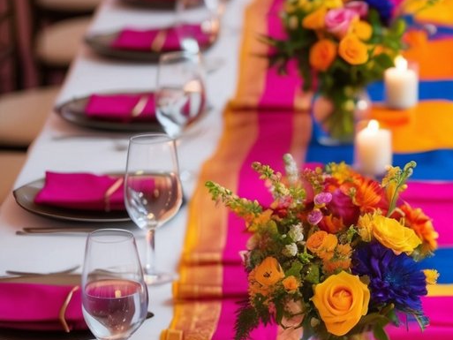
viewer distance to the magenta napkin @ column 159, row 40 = 3.75 metres
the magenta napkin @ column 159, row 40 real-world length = 0.18 metres
